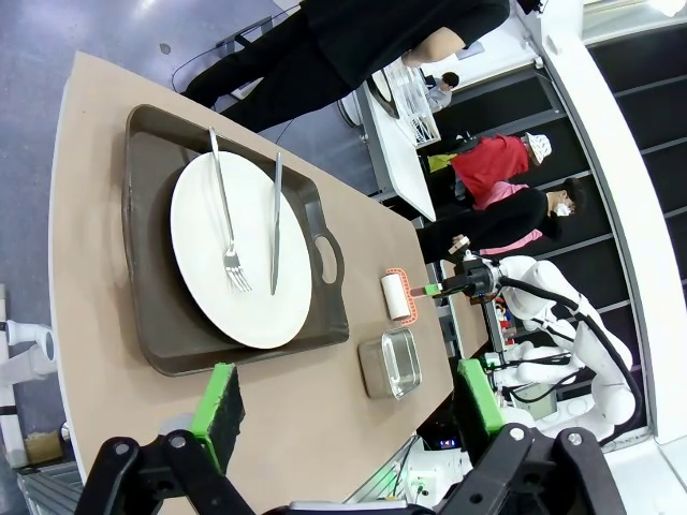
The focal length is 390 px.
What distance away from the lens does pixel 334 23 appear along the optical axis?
0.97m

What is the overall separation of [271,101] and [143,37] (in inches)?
35.06

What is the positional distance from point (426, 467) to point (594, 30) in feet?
15.65

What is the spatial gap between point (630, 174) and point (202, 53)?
4115 mm

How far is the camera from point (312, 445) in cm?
49.9

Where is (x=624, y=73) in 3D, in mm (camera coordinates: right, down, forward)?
(3241, -2187, 3263)

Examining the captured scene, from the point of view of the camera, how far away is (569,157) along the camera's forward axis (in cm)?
378.2

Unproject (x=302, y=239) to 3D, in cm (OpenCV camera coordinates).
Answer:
(-6.2, -3.6, 59.2)

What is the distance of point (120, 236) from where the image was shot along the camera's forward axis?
1.100 ft

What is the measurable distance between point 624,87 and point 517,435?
16.176ft

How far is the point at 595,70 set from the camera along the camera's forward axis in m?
3.41

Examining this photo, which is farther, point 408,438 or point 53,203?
point 408,438

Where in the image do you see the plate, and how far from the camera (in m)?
[204,258], 0.412 m

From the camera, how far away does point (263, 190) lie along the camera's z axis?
0.54 meters

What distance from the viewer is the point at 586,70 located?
3.46 meters

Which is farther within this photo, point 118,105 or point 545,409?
point 545,409

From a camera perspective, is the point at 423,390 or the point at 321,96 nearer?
the point at 423,390

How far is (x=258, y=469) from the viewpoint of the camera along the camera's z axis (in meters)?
0.40
